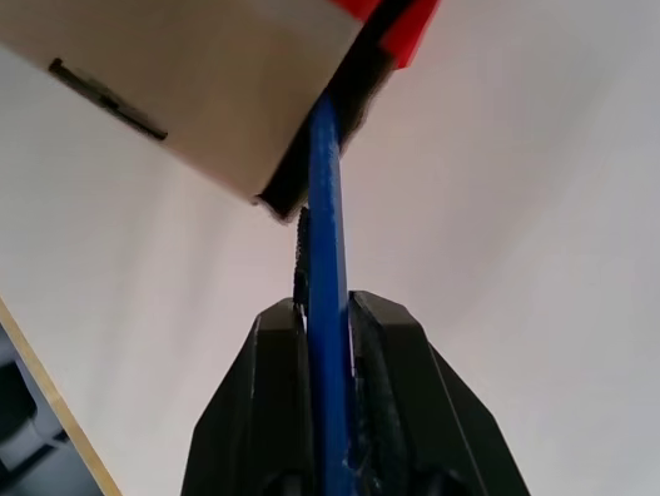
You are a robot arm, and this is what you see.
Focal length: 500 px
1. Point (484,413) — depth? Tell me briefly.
Maybe 0.066 m.
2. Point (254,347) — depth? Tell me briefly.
Maybe 0.072 m.
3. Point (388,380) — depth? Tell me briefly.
Maybe 0.067 m.
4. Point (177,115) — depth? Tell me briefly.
Maybe 0.119 m.
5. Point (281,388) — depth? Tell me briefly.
Maybe 0.066 m.
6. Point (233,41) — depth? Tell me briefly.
Maybe 0.118 m.
